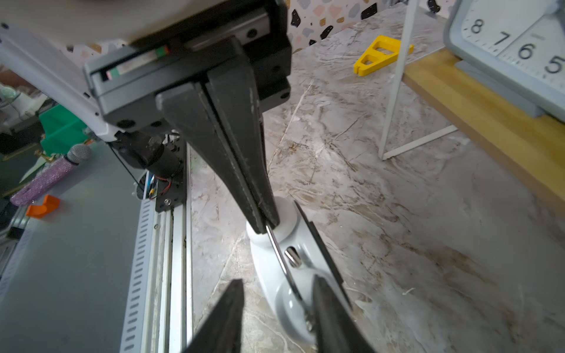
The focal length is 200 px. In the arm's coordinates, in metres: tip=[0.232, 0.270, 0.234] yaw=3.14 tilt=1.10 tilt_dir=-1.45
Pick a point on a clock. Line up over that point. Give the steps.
Clock: pixel (507, 36)
Going straight down, the gripper lands at: (288, 293)
Error right in the image ≈ 0.196 m
Error up in the image ≈ 0.175 m
Image right, in the arm's axes = (cos(yaw), sin(yaw)) = (cos(3.14), sin(3.14)) = (-1.000, 0.002)
Image up, in the arm's axes = (-sin(yaw), cos(yaw)) = (-0.002, -1.000)
Move = error right × image right + error up × image up = 0.196 × (-1.000, 0.002) + 0.175 × (-0.002, -1.000) = (-0.196, -0.175) m
Target = tip + move = (0.232, 0.270) + (-0.196, -0.175) = (0.036, 0.095) m
Length of the move = √((-0.196)² + (-0.175)²) = 0.263 m
Lined up before the move (within 0.02 m)? 0.263 ≥ 0.02, so no
